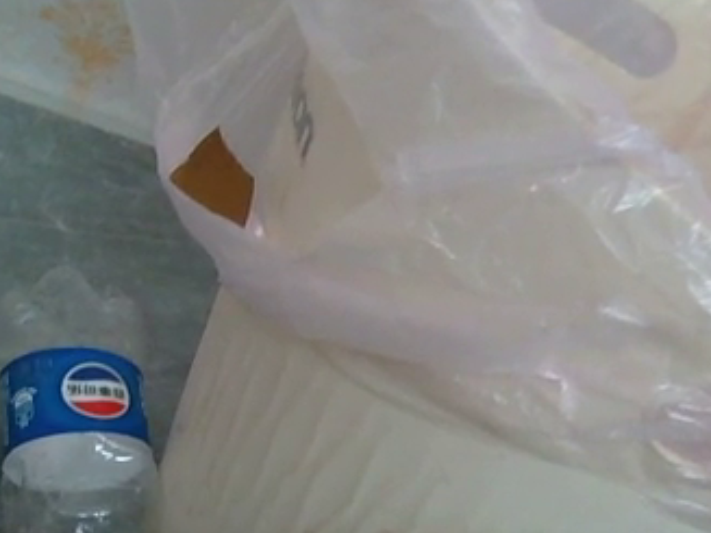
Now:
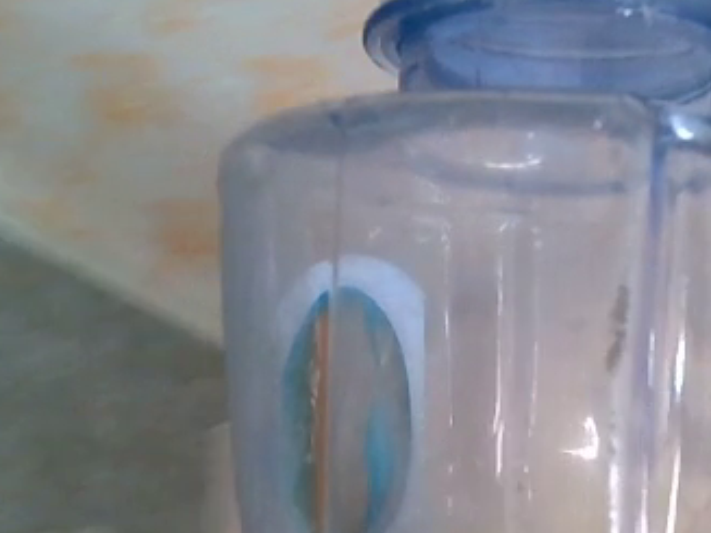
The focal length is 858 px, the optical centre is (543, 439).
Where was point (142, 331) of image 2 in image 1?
[72, 141]
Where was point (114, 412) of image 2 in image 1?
[64, 212]
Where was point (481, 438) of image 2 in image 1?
out of view
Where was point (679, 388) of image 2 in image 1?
out of view
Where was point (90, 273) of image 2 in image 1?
[2, 92]
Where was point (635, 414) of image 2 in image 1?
out of view
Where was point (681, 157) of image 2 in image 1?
out of view
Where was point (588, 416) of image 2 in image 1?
out of view
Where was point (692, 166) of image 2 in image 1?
out of view
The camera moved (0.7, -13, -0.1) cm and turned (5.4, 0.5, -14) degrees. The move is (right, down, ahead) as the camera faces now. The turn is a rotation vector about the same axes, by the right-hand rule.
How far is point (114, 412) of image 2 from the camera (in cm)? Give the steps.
Same point in image 1: (64, 212)
Lens distortion: small
Corrected for the turn = (64, 212) rotated by (-5.4, -0.5, 14) degrees = (125, 188)
Disparity in y = 188 - 412 = -224 px
Pixels from centre = 188 - 439 = -251 px
Depth = (focal length * move down - pixels from centre * move ahead) / disparity = (858 * (-13) - (-251) * (-0.1)) / (-224) = (-11154 - 25.1) / (-224) = -11179.1 / (-224) = 49.9 cm
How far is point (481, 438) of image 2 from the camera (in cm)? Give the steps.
Same point in image 1: out of view, so can't triangulate
Estimated depth: about 7.8 cm
